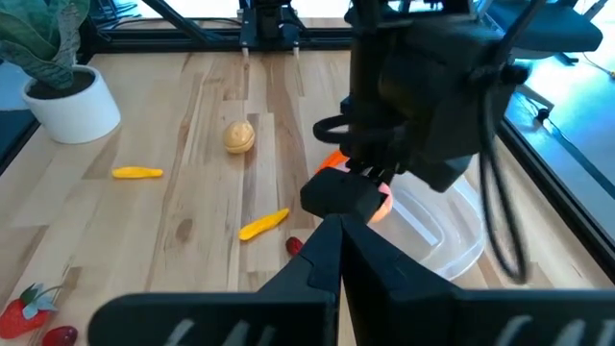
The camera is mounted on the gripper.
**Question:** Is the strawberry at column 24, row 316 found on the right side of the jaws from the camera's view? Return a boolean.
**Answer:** False

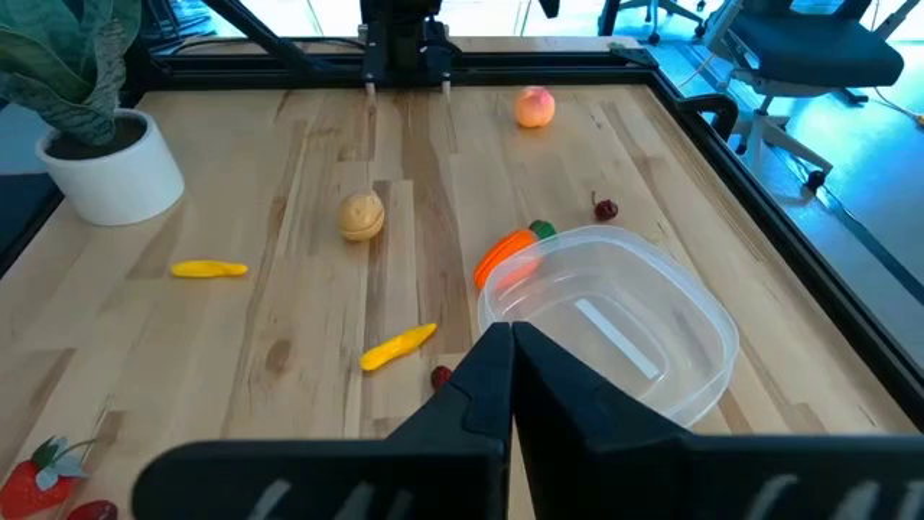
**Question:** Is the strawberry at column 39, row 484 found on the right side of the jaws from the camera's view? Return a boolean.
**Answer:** False

